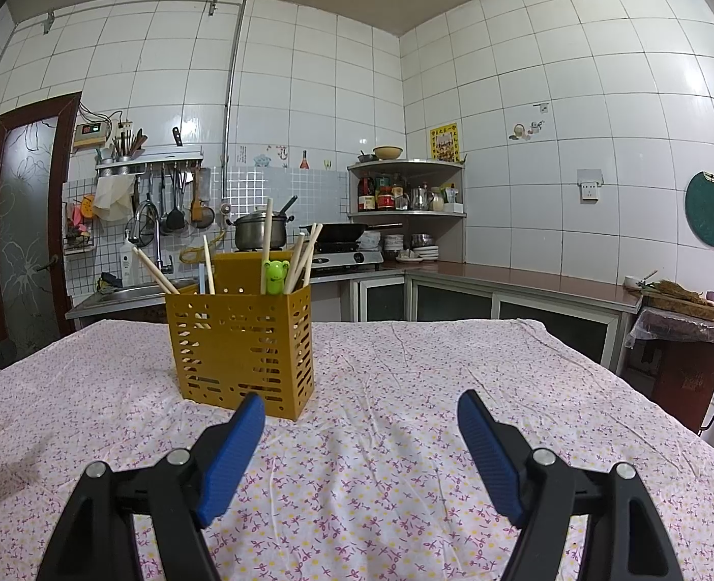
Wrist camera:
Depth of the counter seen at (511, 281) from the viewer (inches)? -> 45.8 in.
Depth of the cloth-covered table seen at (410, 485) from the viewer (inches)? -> 7.8 in.
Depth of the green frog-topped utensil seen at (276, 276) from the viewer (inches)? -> 10.7 in.
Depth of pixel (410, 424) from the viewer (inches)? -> 10.9 in.
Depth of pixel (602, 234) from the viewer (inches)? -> 45.9 in.
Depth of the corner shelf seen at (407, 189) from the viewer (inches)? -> 79.6 in.
